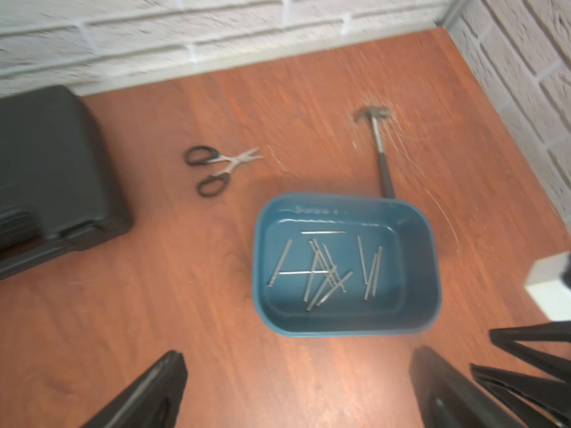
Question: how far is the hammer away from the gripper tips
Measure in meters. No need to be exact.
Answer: The fingertips are 0.43m from the hammer.

